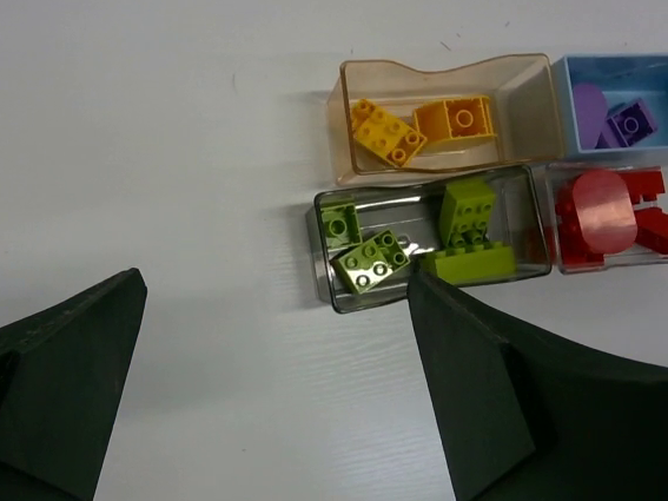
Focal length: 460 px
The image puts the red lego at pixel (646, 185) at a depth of 37.2 centimeters.
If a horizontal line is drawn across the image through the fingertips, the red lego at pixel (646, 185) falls above it.
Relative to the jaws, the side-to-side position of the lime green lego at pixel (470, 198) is 13.8 centimeters to the right.
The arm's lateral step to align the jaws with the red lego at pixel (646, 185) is 29.4 centimeters to the right.
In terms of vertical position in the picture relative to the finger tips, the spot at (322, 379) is further down.
